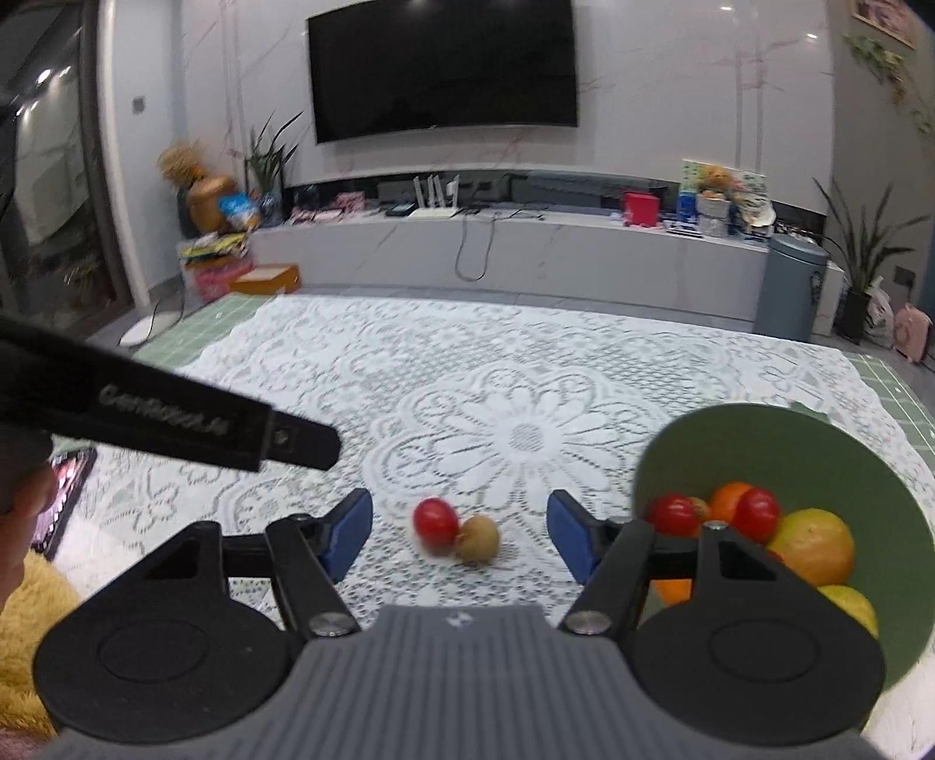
If this photo were cut into a left photo and a right photo, which one, left or right, would the green bowl at (787, 452) mostly fit into?
right

If the green bowl at (787, 452) slid sideways at a constant speed, which way, left or right, would get it out of the photo later?
left

